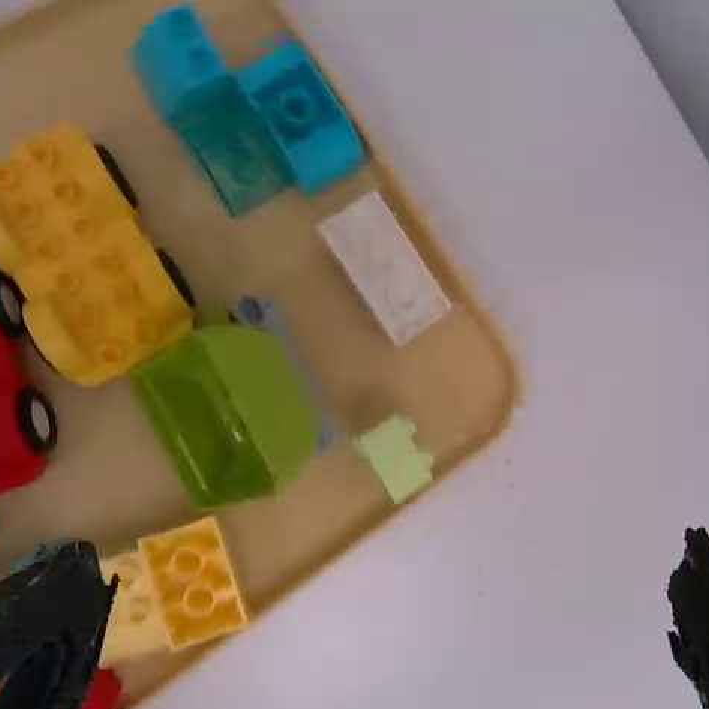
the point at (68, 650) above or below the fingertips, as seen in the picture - below
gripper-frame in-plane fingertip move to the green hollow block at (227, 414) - left: 6 centimeters / down: 4 centimeters
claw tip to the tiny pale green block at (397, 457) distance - 15 centimeters
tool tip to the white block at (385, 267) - 19 centimeters
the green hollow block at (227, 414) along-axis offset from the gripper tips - 11 centimeters
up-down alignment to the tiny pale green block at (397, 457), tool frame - down: 7 centimeters
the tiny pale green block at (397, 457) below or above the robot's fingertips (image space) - above
